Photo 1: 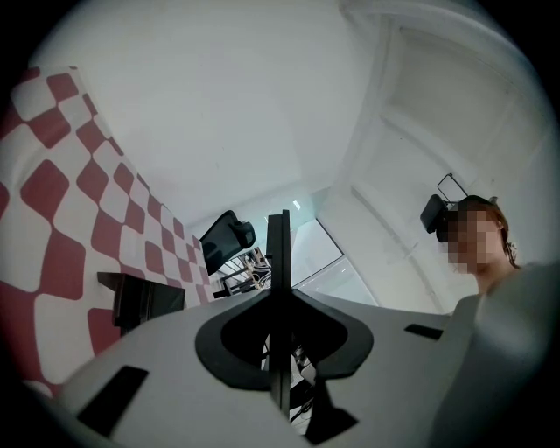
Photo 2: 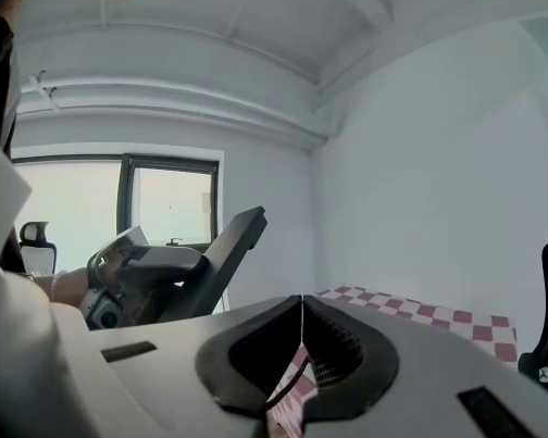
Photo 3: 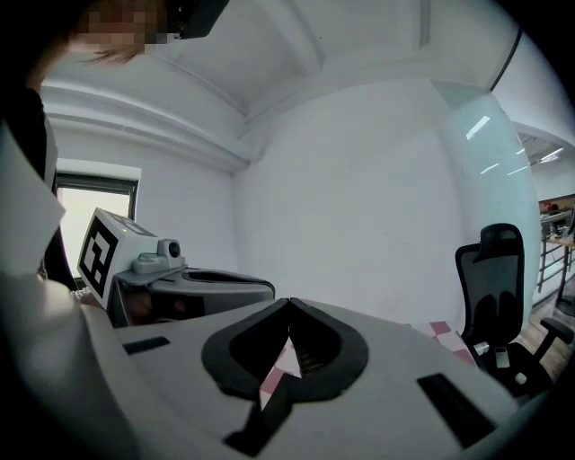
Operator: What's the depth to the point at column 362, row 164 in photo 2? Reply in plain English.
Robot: I'd say 1.24 meters.
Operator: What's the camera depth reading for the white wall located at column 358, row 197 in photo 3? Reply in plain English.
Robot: Looks like 0.92 meters.
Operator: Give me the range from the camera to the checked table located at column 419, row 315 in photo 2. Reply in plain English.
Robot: Its depth is about 0.39 meters.
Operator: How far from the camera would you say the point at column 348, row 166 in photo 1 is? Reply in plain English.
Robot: It's roughly 1.78 meters from the lens.
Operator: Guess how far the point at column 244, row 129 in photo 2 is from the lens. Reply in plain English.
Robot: Estimated at 1.44 meters.
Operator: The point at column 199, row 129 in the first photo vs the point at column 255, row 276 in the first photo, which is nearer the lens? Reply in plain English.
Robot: The closer one is the point at column 199, row 129 in the first photo.
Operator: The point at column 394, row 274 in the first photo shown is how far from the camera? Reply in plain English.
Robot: Maybe 1.69 meters.
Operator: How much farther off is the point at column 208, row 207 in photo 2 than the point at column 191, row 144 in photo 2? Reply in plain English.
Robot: I'd say 0.31 meters.
